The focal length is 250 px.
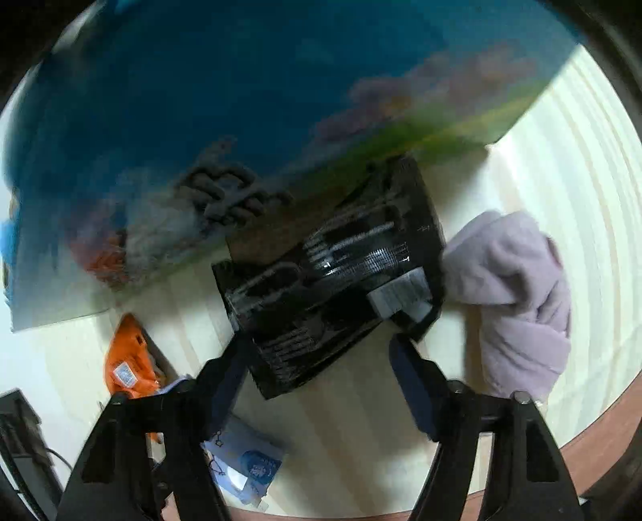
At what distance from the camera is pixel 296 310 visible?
0.371 feet

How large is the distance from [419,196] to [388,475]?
174 mm

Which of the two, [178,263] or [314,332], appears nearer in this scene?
[314,332]

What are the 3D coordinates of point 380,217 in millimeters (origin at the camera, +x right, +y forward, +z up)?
(26, 103, 23)

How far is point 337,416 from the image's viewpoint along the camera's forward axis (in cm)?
12.6

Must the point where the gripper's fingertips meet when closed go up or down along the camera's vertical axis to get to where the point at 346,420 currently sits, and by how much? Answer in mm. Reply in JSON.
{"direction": "down", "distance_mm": 51}

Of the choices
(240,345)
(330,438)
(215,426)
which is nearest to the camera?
(215,426)

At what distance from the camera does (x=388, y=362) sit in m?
0.12

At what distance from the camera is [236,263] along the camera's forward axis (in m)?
0.13

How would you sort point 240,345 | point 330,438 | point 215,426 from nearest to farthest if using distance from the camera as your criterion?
point 215,426 → point 240,345 → point 330,438

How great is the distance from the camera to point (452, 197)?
0.11 meters

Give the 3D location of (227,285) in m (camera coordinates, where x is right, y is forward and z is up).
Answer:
(-0.048, 0.122, -0.007)

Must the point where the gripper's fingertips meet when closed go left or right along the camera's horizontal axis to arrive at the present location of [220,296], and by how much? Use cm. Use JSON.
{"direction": "left", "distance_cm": 6.0}

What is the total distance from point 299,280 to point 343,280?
0.02 m

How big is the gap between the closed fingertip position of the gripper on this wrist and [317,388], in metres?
0.03

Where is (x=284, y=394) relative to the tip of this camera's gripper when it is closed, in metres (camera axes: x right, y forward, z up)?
(-0.022, 0.004, -0.036)

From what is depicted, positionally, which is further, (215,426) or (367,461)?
(367,461)

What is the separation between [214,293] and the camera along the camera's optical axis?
13.9 centimetres

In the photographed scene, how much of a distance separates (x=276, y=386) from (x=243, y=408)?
1.68 inches

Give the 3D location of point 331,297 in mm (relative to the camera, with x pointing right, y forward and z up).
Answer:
(5, 110, -12)

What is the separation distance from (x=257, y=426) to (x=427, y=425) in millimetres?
121

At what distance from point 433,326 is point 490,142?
0.336 ft

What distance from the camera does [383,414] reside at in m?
0.12

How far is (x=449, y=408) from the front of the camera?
0.06 meters

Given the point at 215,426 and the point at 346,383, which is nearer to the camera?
the point at 215,426

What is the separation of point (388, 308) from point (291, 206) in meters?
0.07

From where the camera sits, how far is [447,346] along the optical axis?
11.0cm
